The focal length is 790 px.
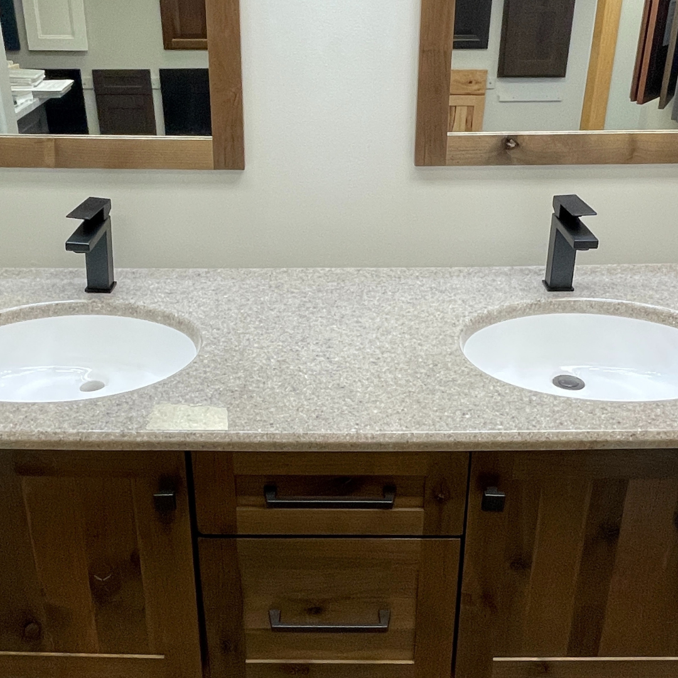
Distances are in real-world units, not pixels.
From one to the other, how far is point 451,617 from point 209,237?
0.80m

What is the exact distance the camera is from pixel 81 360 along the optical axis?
140 cm

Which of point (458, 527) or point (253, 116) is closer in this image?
point (458, 527)

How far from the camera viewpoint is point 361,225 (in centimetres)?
150

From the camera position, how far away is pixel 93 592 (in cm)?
116

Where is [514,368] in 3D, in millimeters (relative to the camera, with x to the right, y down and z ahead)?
(306, 52, 1399)

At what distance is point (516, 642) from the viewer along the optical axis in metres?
1.20

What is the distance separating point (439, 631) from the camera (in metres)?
1.19

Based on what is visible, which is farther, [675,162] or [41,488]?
[675,162]

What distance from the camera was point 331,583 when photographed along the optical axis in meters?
1.16

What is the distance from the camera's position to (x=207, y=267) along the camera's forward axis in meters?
1.53

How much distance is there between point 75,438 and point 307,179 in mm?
678

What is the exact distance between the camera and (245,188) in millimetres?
1461

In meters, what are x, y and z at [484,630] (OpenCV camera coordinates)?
(0.21, 0.43, 1.19)

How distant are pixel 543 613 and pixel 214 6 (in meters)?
1.09

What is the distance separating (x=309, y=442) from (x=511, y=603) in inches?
16.3

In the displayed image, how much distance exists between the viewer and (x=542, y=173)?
1460 mm

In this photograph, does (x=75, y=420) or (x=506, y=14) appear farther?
(x=506, y=14)

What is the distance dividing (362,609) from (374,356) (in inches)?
14.7

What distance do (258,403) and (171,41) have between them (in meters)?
0.65

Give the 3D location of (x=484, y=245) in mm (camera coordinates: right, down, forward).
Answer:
(279, -180, 1521)
